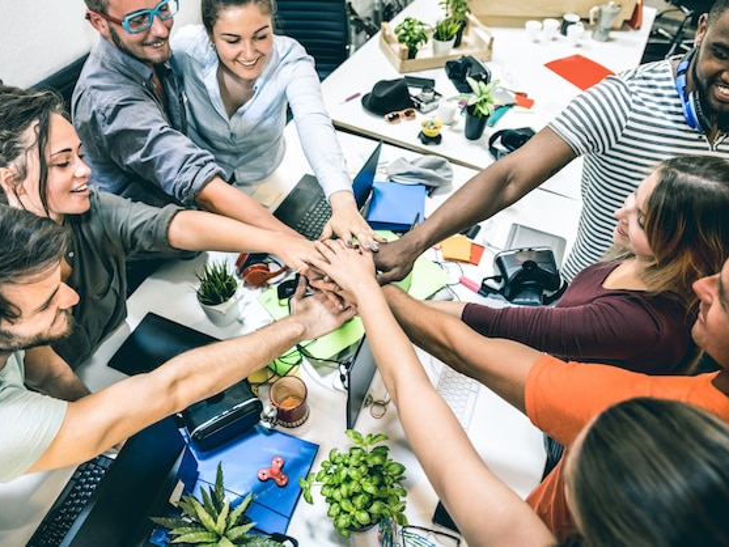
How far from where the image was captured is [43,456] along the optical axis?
97cm

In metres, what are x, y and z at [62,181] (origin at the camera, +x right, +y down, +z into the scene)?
(-0.81, -0.25, 1.31)

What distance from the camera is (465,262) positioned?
188 centimetres

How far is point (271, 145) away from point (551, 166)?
3.77 ft

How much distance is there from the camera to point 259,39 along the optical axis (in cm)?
178

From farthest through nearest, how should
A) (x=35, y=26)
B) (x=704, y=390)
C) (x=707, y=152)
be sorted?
(x=35, y=26), (x=707, y=152), (x=704, y=390)

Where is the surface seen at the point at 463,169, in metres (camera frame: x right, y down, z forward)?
(0.46, -0.48, 2.29)

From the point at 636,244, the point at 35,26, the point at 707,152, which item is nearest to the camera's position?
the point at 636,244

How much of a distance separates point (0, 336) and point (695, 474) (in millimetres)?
1213

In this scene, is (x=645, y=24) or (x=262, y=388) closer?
(x=262, y=388)

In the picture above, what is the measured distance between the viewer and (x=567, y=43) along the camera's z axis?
3148 millimetres

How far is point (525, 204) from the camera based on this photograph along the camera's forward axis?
2116 mm

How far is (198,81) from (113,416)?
1.35 m

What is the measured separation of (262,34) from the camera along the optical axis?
5.82 ft

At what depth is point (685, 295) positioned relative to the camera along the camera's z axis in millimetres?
1188

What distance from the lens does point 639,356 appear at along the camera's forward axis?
124 centimetres

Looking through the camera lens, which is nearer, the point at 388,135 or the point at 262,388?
the point at 262,388

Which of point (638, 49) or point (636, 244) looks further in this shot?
point (638, 49)

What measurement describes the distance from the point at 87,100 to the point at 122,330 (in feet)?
2.50

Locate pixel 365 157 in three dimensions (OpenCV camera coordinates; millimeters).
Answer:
(6, -550, 2343)

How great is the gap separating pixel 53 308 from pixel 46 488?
1.71ft

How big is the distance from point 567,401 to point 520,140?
1613mm

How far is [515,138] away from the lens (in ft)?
7.58
